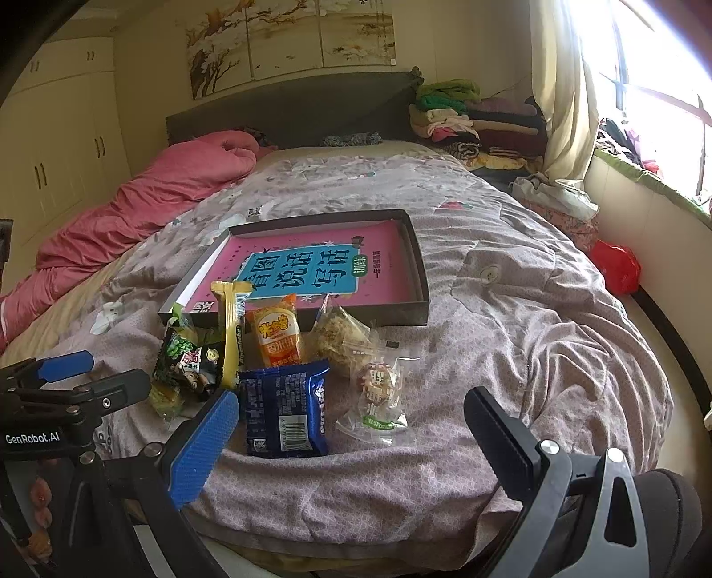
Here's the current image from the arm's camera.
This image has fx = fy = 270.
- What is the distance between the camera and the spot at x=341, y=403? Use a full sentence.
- The range from the camera to the spot at x=341, y=403 is 0.213m.
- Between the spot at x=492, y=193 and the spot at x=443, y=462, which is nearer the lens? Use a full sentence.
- Comparing the spot at x=443, y=462 and the spot at x=492, y=193, the smaller distance from the camera belongs to the spot at x=443, y=462.
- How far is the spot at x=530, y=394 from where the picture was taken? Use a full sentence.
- Seen from the camera, the spot at x=530, y=394 lies at a depth of 0.180m.
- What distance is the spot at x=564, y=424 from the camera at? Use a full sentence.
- The camera sees the spot at x=564, y=424 at a depth of 0.158m.
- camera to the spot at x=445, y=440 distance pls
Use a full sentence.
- Seen from the camera, the spot at x=445, y=440 lies at a depth of 0.167m.
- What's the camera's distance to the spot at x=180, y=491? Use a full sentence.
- The spot at x=180, y=491 appears at a camera distance of 0.052m.
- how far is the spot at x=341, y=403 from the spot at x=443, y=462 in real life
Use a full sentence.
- From the spot at x=443, y=462 to the spot at x=341, y=403 it is 0.094m.
